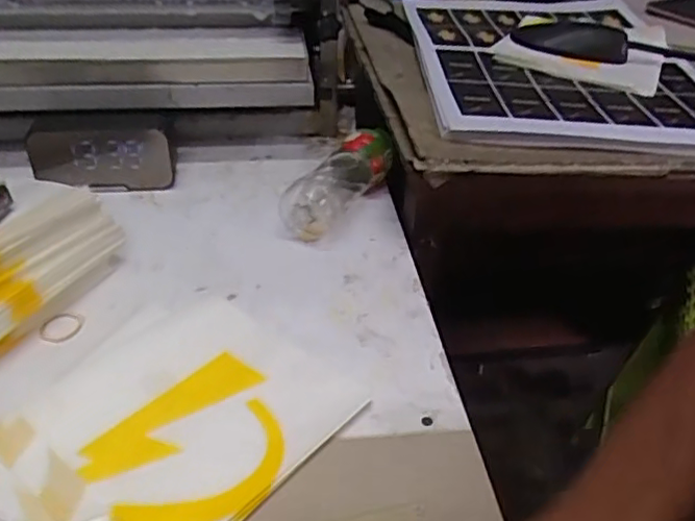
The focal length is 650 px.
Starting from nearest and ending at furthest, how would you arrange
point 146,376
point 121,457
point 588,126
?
1. point 121,457
2. point 146,376
3. point 588,126

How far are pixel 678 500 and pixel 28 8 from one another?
798mm

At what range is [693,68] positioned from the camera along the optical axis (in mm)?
803

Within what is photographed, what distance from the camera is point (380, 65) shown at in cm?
83.3

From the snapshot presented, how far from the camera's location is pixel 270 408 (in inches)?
17.46

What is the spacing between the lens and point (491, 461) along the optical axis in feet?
4.22

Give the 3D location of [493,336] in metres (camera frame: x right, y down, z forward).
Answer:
(0.258, 0.134, 1.149)

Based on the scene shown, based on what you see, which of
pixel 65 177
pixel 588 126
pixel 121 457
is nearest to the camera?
pixel 121 457

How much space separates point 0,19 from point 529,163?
0.63 m

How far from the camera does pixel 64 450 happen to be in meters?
0.41

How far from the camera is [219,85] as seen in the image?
71.6 cm

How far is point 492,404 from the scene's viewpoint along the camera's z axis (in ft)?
4.59

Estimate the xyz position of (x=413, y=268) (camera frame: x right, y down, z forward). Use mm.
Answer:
(61, 7, 605)

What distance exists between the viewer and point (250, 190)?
0.71 metres

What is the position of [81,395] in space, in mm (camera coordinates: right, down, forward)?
(-188, 95, 454)

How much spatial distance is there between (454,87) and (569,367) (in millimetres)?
979

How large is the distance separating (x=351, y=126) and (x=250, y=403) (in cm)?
54.4

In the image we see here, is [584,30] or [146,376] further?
[584,30]

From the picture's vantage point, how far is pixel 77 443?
418 mm

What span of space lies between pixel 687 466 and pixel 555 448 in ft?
3.46

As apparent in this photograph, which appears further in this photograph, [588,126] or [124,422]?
[588,126]

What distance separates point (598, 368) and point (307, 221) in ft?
3.58

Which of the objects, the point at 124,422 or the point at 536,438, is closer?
the point at 124,422
